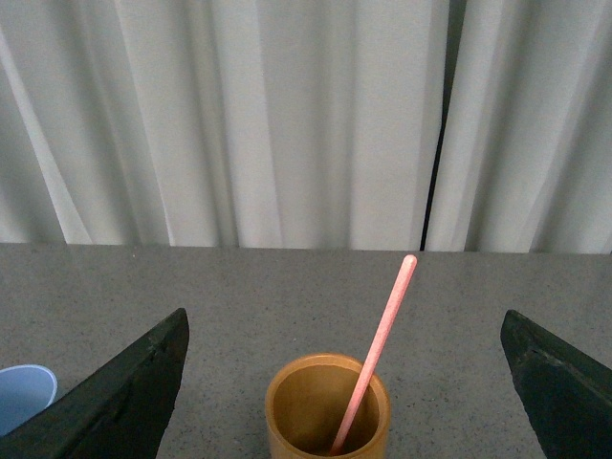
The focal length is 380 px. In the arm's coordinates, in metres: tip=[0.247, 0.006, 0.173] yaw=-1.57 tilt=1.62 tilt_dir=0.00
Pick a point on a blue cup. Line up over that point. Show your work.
Blue cup: pixel (29, 386)
Going straight down, the gripper lands: below the picture
Gap right in the picture ≈ -0.237 m
Gap up in the picture ≈ 0.136 m
Picture right, in the arm's axes = (cos(yaw), sin(yaw)) = (cos(-1.57), sin(-1.57)) = (0.001, -1.000)
Picture up, in the arm's axes = (-sin(yaw), cos(yaw)) = (1.000, 0.001)
Move = gap right · picture right + gap up · picture up = -0.237 · (0.001, -1.000) + 0.136 · (1.000, 0.001) = (0.136, 0.237) m
New position = tip + move = (0.247, 0.006) + (0.136, 0.237) = (0.383, 0.243) m
Length of the move = √(0.136² + 0.237²) = 0.273 m
Lined up already (within 0.02 m)? 0.273 ≥ 0.02, so no
